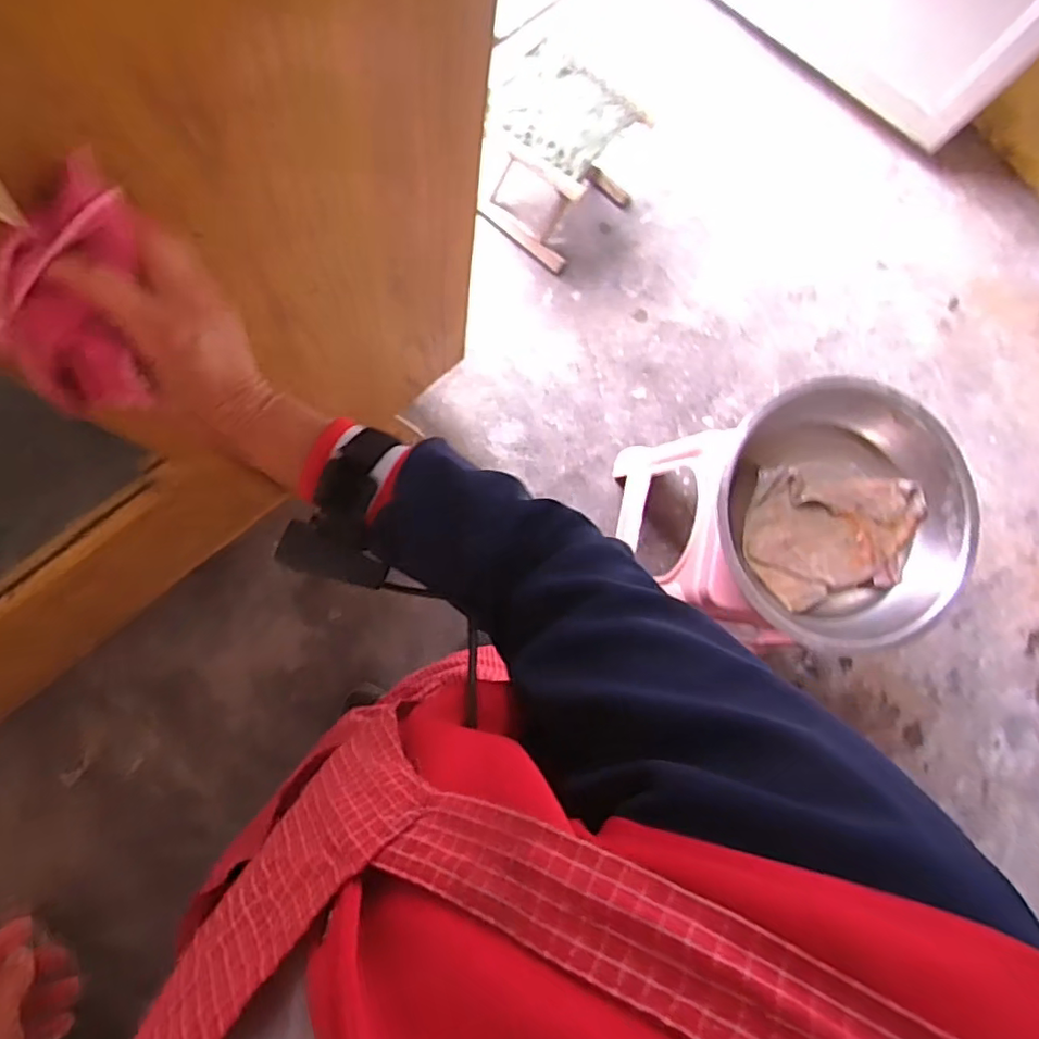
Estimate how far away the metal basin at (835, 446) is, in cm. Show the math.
Edges: (849, 377), (849, 651)
Real span ≈ 37.0 cm
Span in pixels = 651 − 377 = 274 px
Focal length ≈ 660 px
Distance from the camera = focal length × real span / span in pixels = 660 × 37.0 / 274 = 89.1 cm
